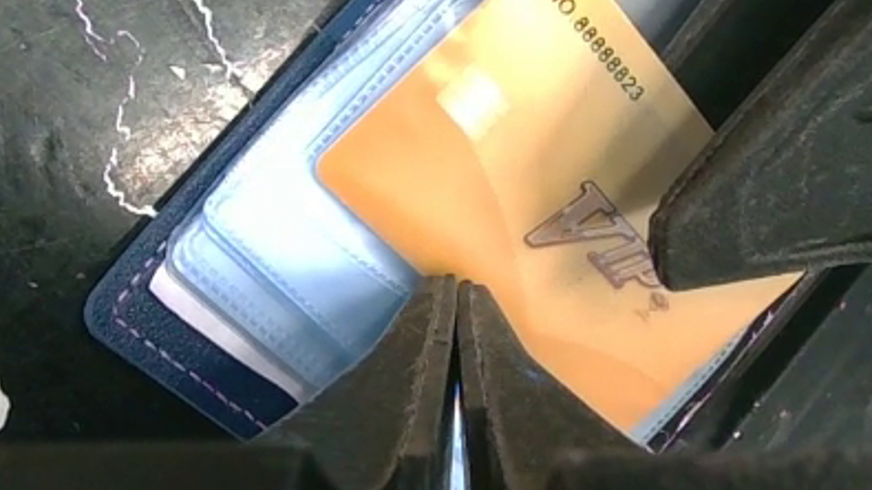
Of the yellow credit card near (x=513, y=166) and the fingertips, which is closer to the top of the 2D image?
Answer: The yellow credit card near (x=513, y=166)
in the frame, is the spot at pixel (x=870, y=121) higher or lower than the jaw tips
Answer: Higher
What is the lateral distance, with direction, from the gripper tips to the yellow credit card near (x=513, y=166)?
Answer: Right: 10 millimetres
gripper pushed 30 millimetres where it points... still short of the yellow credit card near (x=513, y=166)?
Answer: No
